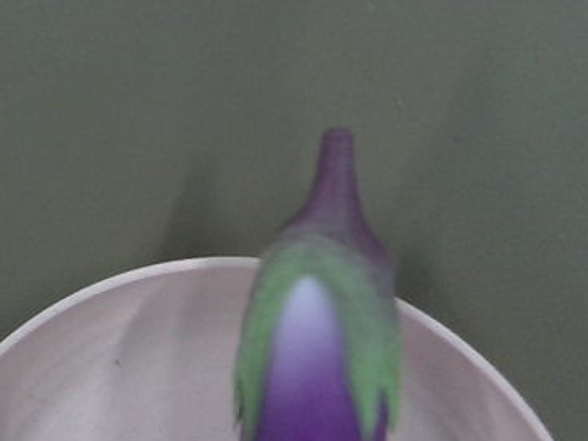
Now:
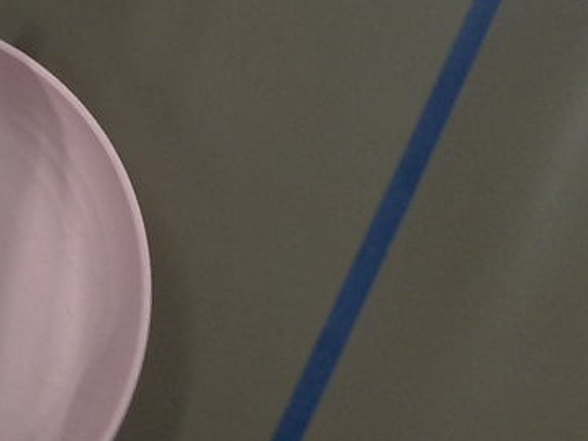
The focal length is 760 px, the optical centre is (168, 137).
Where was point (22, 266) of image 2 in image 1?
out of view
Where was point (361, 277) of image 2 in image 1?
out of view
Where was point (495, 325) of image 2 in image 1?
out of view
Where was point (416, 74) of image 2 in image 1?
out of view
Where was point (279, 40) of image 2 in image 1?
out of view
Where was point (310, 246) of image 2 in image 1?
out of view
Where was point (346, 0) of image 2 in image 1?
out of view
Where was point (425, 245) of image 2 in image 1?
out of view
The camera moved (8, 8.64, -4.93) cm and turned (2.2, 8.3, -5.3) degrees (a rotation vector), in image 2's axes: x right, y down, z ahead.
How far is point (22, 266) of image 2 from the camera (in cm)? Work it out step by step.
In image 1: out of view, so can't triangulate
Estimated depth: about 27.5 cm
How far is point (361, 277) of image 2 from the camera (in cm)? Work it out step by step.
In image 1: out of view, so can't triangulate
Estimated depth: about 28.7 cm
